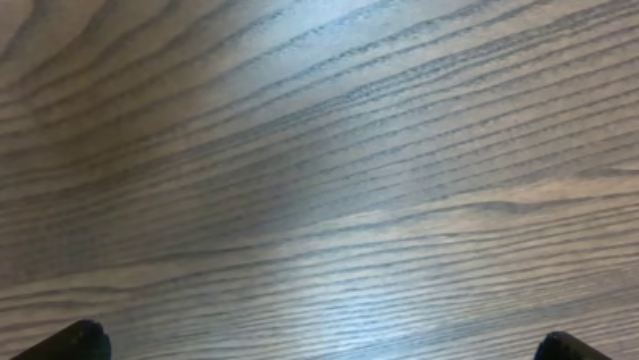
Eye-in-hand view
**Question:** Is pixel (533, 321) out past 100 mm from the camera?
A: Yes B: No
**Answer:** A

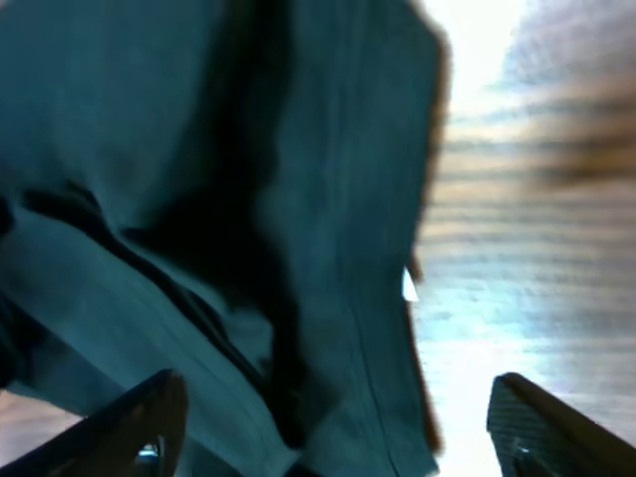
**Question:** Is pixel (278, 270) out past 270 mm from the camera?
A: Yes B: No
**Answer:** B

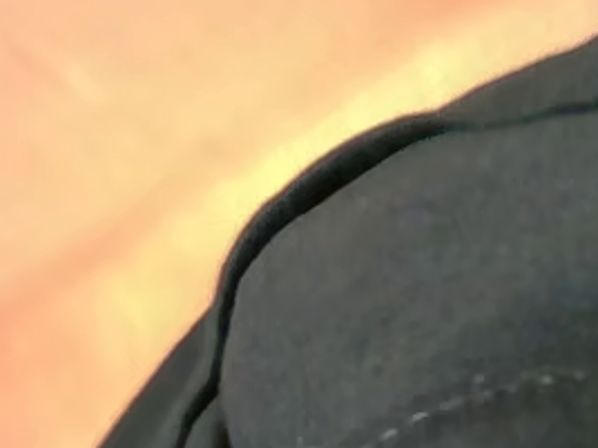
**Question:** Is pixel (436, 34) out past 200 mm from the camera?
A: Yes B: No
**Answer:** A

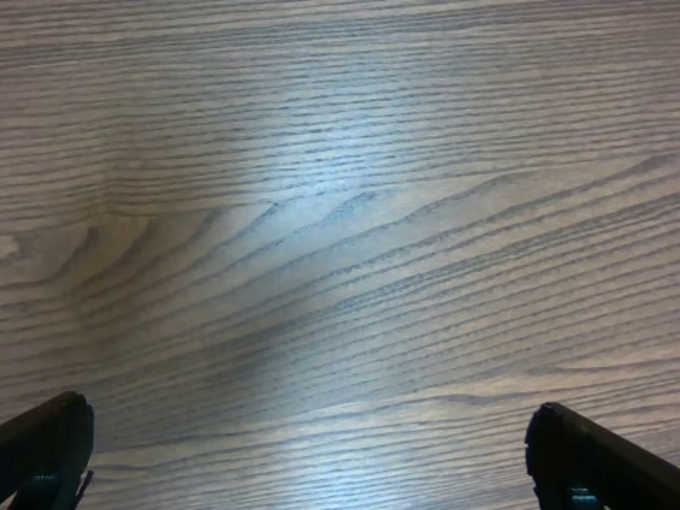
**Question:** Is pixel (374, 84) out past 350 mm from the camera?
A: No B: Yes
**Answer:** A

